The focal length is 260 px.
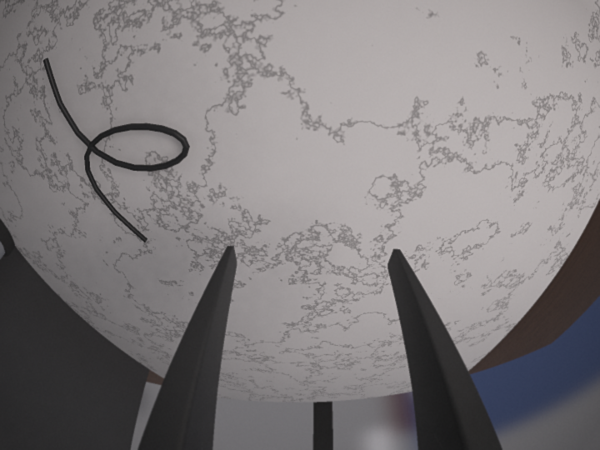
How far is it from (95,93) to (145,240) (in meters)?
0.126

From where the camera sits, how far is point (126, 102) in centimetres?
12.5

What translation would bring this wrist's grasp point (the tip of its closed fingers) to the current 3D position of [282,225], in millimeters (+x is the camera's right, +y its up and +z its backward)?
(-20, 14, -65)

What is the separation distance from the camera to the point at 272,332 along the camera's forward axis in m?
0.299

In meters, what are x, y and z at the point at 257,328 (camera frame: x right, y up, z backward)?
(-0.051, -0.125, -0.294)

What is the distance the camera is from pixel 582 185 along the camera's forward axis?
14.6 centimetres

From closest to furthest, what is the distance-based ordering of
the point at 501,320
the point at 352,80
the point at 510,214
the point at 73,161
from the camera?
the point at 352,80
the point at 73,161
the point at 510,214
the point at 501,320

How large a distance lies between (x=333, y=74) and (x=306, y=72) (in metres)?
0.014

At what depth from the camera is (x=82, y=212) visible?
0.183 metres

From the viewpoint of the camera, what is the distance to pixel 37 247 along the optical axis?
0.727 feet

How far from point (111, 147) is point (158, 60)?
0.074 m

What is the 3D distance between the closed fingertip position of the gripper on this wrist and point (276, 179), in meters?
0.063

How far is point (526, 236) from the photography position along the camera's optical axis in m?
0.190

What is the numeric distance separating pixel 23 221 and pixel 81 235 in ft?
0.386

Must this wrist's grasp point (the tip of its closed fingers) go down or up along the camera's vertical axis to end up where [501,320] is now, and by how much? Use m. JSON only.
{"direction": "down", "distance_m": 0.135}

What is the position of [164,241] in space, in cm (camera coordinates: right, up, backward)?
(-11.5, -1.4, -20.2)

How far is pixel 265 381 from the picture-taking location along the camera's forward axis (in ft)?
1.491

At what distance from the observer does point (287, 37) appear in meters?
0.107

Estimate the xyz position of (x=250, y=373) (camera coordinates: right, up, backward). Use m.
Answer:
(-0.092, -0.275, -0.424)

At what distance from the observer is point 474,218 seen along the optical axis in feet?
0.586

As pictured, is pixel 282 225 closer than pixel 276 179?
No

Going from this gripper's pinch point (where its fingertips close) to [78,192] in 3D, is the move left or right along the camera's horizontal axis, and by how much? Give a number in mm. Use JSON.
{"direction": "left", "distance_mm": 198}

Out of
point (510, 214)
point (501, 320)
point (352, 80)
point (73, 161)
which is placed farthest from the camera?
point (501, 320)

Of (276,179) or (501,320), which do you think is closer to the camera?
(276,179)

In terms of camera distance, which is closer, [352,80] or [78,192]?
[352,80]

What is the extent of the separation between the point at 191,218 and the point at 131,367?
787mm

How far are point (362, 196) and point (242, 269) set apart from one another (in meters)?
0.120
